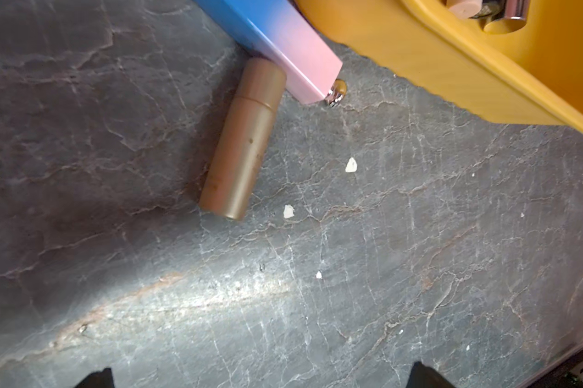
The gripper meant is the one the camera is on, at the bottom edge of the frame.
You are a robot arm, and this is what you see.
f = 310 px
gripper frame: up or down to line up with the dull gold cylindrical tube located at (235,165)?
Up.
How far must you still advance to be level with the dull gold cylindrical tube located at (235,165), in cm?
Roughly 6.2 centimetres.
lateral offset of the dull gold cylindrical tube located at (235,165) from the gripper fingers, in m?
Left 0.011 metres.
